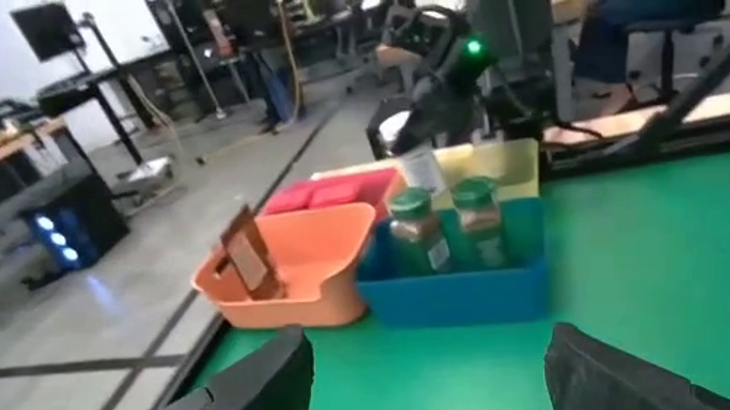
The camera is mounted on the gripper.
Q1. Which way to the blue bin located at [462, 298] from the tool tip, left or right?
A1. From what I can see, right.

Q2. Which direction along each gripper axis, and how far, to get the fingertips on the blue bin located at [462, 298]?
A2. The gripper should go 6.4 cm right, 13.0 cm down and 32.5 cm forward.

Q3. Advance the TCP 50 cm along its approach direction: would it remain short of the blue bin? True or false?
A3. false

